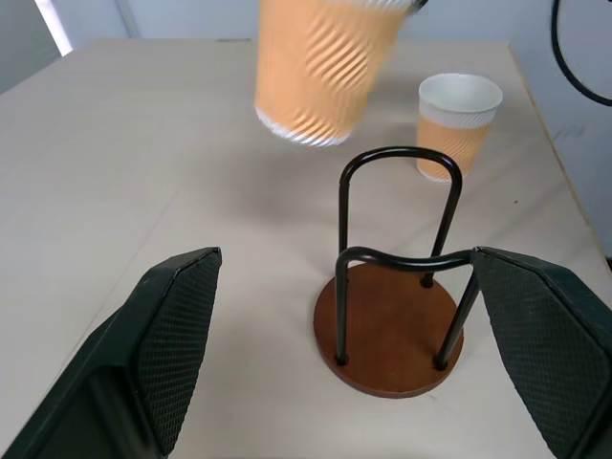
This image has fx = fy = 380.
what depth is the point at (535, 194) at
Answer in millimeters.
About 355 mm.

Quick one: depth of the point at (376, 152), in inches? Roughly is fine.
About 8 in.

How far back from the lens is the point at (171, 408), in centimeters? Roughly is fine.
About 7 cm.

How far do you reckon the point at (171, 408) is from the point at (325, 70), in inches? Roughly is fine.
About 6 in.

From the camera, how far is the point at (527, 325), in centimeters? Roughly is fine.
About 8 cm.

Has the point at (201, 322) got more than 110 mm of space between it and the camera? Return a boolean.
False

